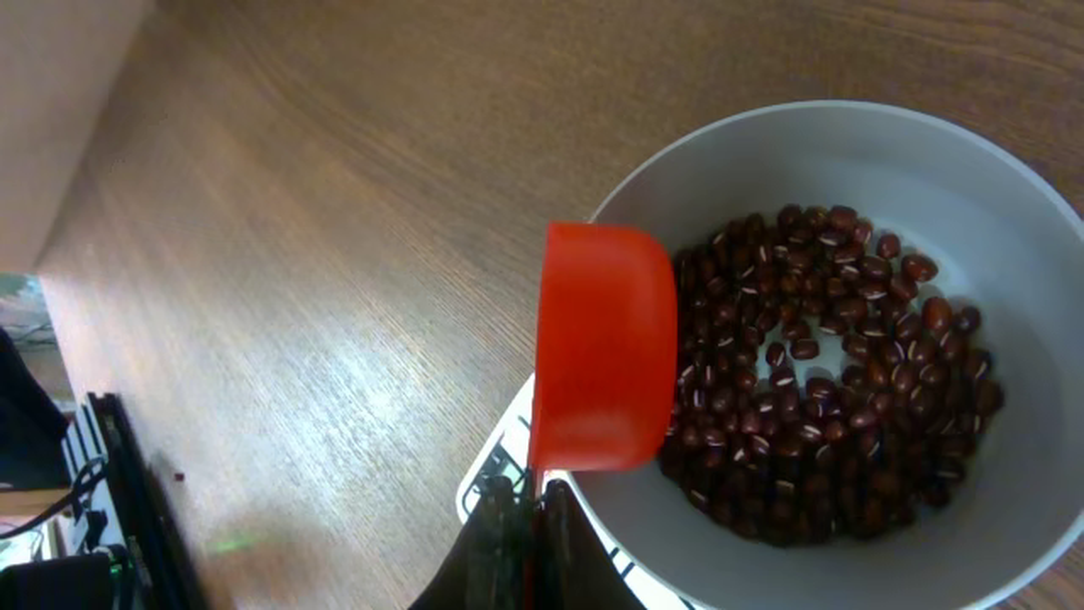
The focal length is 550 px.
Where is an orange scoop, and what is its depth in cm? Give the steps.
Pixel: (607, 302)
Edge pixels: (597, 469), (615, 227)
Apparent size = sqrt((615 - 597)^2 + (469 - 227)^2) = 243 px
Actual size: about 5.1 cm
Depth = focal length * actual size / apparent size = 550 * 5.1 / 243 = 11.5 cm
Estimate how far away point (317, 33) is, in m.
0.433
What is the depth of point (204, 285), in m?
0.458
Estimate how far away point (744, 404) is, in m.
0.161
